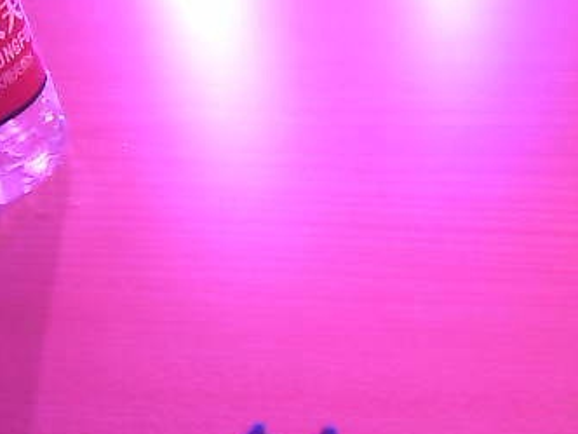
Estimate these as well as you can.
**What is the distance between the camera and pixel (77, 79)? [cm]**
38.2 centimeters

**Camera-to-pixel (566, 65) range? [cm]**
35.8 centimeters

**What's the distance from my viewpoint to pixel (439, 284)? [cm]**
26.7 centimeters

